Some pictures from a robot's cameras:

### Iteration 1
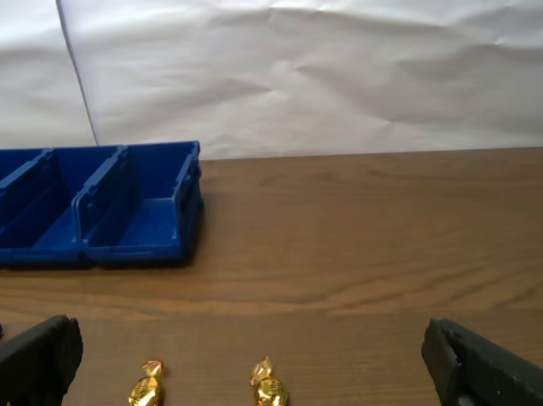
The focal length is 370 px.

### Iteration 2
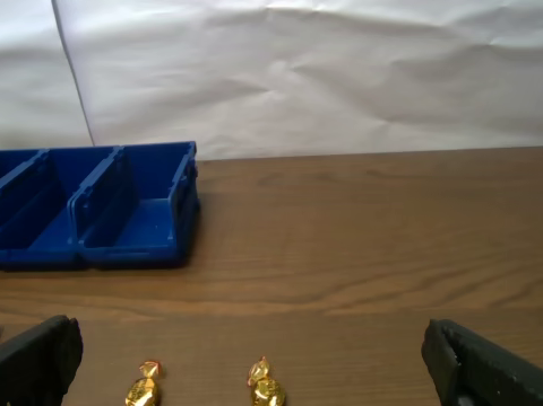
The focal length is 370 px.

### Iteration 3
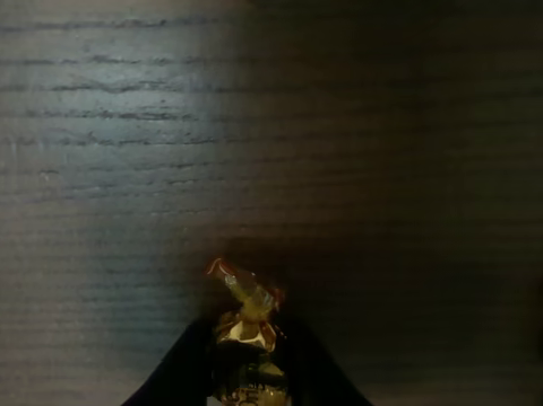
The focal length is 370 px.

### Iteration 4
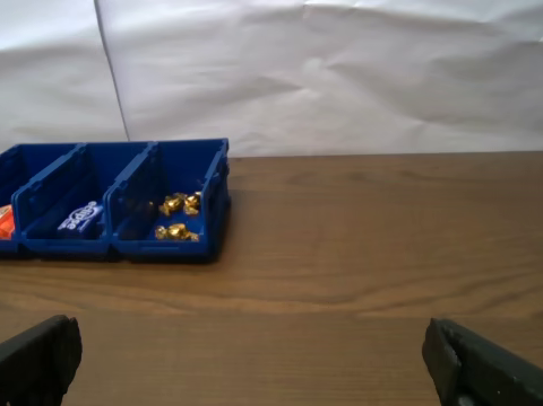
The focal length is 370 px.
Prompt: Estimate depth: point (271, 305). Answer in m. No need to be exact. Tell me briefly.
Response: I'd estimate 0.33 metres.

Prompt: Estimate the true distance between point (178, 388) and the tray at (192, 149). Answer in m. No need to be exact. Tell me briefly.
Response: ~0.28 metres

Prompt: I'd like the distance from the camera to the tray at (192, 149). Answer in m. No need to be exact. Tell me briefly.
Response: That's 0.46 metres.

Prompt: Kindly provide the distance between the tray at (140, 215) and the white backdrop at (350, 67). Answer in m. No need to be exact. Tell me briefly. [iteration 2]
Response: About 0.35 metres apart.

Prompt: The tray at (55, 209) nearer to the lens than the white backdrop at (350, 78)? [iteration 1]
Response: Yes.

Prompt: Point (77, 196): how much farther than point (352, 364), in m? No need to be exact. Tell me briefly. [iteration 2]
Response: I'd say 0.06 metres.

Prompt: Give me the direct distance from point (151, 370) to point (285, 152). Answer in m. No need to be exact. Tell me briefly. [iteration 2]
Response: They're about 0.40 metres apart.

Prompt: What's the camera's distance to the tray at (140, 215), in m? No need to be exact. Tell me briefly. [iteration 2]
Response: Depth: 0.46 metres.

